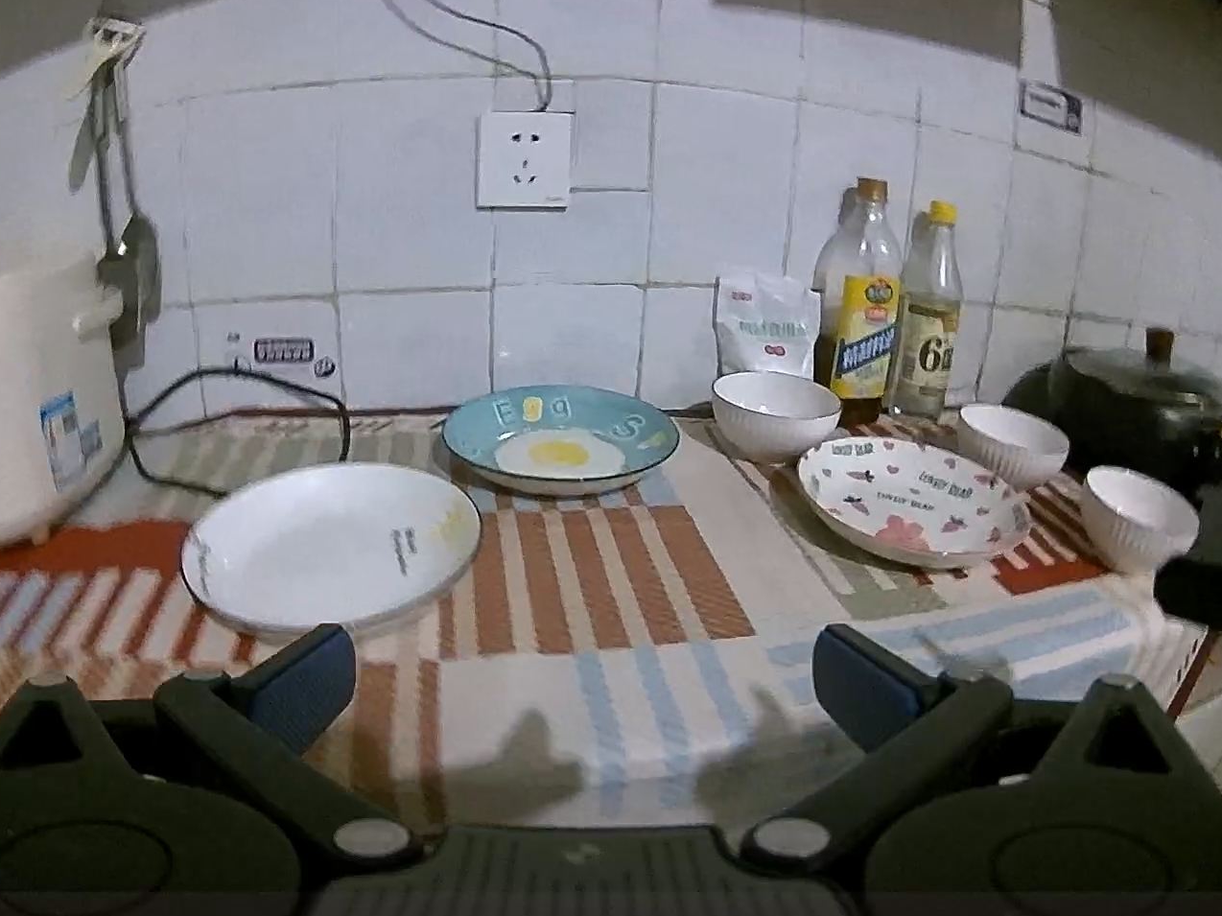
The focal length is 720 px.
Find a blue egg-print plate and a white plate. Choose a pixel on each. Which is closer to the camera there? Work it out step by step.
Blue egg-print plate: at (539, 440), depth: about 64.7 cm
White plate: at (347, 544), depth: about 48.5 cm
Comparison: 48.5 < 64.7
Closer: white plate
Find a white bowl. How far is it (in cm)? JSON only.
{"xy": [1152, 535], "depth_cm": 41.7}
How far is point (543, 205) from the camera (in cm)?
64.7
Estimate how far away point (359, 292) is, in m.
0.659
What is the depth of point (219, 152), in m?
0.576
